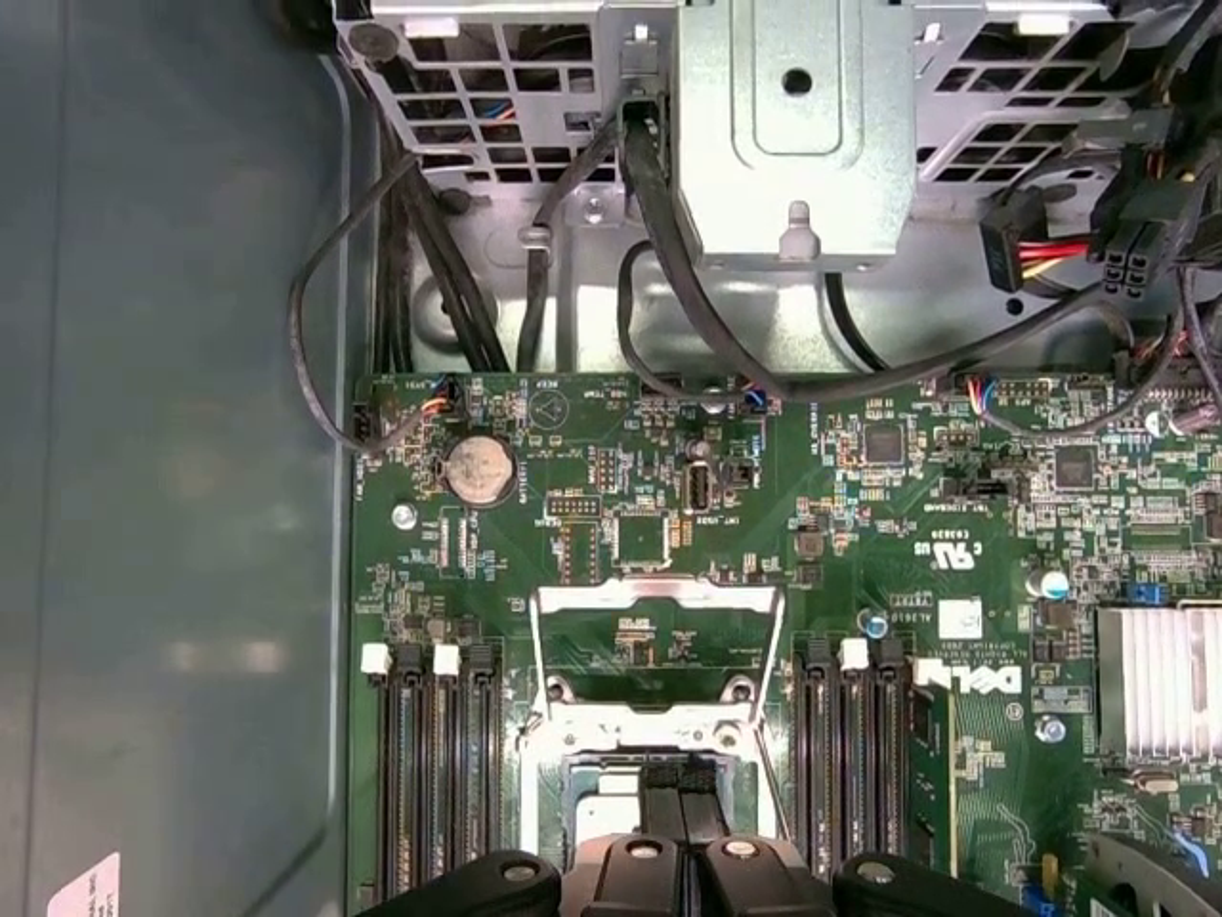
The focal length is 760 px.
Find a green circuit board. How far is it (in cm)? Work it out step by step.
Position in the image: (545, 497)
Edges: (352, 642), (1100, 642)
Size in pixels = 1100 - 352 = 748 px
Physical size: about 22.6 cm
Distance = focal length * physical size / size in pixels = 760 * 22.6 / 748 = 23.0 cm
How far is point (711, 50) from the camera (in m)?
0.153
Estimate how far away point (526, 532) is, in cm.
23.0
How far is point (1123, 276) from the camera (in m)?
0.149
